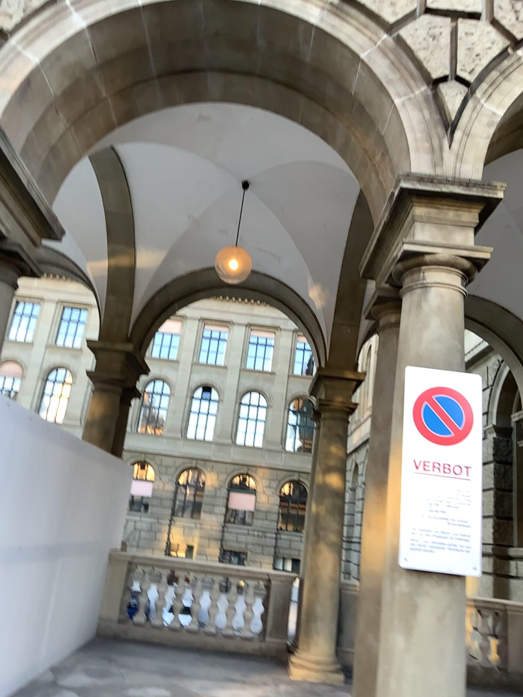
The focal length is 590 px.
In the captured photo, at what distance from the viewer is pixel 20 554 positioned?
14.5ft

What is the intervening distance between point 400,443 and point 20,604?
3.18 meters

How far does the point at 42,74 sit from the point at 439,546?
147 inches

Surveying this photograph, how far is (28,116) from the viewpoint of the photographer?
3.89 meters

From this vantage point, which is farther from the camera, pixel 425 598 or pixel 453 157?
pixel 453 157

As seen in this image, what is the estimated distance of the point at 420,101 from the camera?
367cm

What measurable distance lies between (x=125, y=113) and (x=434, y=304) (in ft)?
10.1

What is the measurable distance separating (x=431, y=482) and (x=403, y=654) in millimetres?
808

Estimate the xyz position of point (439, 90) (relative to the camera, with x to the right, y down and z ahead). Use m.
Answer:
(1.12, -1.61, 3.67)

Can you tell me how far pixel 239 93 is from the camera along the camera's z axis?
4.81 m

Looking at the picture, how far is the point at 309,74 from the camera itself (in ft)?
14.2

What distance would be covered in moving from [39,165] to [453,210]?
296 cm

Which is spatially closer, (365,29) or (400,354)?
(400,354)

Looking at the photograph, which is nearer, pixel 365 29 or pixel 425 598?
pixel 425 598

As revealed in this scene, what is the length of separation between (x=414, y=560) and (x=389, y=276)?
1.80 meters

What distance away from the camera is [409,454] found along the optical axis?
3.05 m

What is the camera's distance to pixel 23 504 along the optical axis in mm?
4453

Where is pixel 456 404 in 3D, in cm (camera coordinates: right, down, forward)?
(101, 29, 306)

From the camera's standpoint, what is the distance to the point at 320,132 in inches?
188

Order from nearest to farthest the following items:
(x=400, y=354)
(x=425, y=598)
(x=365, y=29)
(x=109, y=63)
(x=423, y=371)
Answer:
(x=425, y=598) < (x=423, y=371) < (x=400, y=354) < (x=365, y=29) < (x=109, y=63)

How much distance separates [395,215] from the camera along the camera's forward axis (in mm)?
3809

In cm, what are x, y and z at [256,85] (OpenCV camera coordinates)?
(-4, -210, 468)

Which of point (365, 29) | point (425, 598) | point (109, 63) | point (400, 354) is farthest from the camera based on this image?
point (109, 63)
